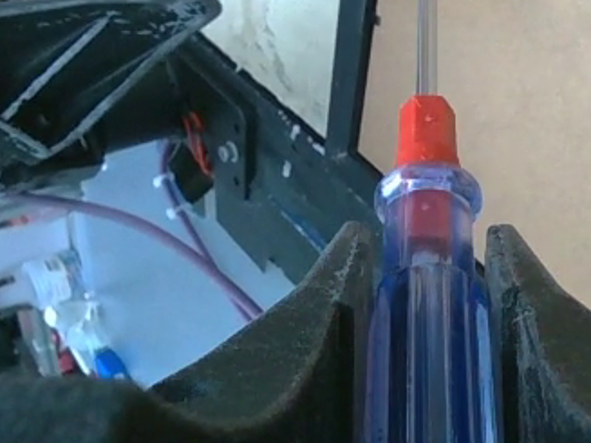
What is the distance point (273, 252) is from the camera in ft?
1.691

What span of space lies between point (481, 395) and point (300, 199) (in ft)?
1.150

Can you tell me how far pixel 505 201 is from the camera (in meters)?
0.287

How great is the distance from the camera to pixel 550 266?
277 millimetres

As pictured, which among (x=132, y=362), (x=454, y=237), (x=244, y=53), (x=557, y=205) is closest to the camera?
(x=454, y=237)

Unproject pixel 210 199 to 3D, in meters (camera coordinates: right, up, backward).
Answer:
(-0.057, 0.016, -0.576)

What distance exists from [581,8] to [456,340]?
0.488 feet

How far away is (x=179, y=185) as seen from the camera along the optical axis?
1.944 feet

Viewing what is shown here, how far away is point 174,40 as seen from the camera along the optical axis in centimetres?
27.6

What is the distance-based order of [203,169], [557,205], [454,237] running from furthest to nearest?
[203,169] → [557,205] → [454,237]

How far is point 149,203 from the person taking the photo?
690 mm

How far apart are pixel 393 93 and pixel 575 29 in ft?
0.344

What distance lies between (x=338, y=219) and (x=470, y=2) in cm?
18.5

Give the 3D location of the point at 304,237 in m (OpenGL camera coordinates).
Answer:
(0.007, -0.009, -0.470)

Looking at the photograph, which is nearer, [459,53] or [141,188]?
[459,53]

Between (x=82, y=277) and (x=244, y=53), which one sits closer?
(x=244, y=53)

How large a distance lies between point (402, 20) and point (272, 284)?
0.896ft

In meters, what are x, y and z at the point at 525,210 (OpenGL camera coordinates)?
(0.084, 0.004, -0.279)

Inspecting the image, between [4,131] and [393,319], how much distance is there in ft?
0.645

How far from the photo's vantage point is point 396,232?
0.460 ft

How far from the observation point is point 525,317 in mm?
94

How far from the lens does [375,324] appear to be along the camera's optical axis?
0.118 metres

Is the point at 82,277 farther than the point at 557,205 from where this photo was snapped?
Yes
